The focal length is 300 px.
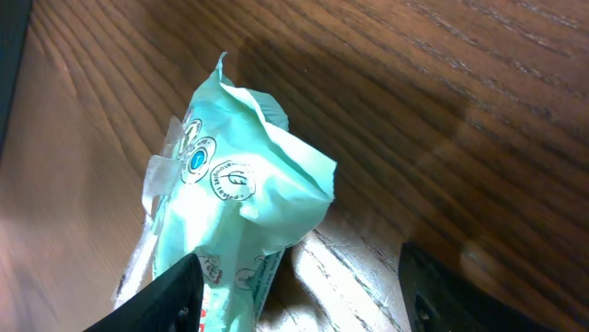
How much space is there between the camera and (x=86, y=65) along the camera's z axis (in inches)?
7.80

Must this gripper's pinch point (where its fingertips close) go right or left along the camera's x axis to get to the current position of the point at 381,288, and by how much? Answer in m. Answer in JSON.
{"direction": "right", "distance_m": 0.031}

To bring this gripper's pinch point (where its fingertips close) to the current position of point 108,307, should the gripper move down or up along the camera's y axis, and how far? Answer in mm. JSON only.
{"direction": "down", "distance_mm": 64}

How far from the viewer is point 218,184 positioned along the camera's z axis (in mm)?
89

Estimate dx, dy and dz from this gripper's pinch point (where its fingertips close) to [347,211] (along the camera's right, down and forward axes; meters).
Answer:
(0.020, -0.018, 0.011)

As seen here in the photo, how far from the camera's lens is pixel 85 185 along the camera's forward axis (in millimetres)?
212

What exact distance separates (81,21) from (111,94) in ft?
0.20

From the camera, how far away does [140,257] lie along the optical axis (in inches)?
6.95

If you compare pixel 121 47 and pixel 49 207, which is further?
pixel 49 207

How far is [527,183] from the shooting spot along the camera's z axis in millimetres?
78

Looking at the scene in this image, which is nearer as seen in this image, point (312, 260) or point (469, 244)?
point (469, 244)

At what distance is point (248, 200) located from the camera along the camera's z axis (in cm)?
8.5

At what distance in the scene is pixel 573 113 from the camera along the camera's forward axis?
0.07m

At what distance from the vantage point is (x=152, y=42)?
0.16 meters

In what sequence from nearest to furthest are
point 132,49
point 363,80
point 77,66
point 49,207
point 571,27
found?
point 571,27 → point 363,80 → point 132,49 → point 77,66 → point 49,207

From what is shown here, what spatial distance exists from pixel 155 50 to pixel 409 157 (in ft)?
0.46

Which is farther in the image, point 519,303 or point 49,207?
point 49,207

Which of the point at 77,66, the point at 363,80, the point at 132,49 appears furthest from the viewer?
the point at 77,66

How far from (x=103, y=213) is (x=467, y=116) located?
216 millimetres

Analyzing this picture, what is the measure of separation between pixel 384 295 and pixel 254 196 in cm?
5.7

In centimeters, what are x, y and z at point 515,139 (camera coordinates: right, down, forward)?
(6.0, -0.7, 7.9)

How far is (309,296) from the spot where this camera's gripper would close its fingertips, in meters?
0.03

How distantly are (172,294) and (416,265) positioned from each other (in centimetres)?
6.4

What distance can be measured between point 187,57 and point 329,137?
0.09m

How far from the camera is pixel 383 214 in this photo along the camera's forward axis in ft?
0.33

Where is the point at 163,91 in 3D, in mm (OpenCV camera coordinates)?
(-68, -38, 157)

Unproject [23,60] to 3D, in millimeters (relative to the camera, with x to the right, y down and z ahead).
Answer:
(-231, -90, 255)
